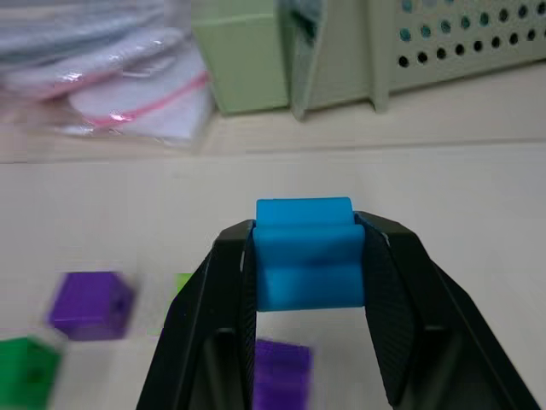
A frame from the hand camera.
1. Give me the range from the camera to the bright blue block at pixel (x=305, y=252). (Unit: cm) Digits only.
8.4
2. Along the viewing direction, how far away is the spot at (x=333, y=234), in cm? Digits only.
8.3
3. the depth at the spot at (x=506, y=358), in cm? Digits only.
5.7
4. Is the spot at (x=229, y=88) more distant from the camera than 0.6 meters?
No
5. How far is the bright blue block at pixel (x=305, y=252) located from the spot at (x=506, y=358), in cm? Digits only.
4.5
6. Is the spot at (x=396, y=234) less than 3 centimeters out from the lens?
No
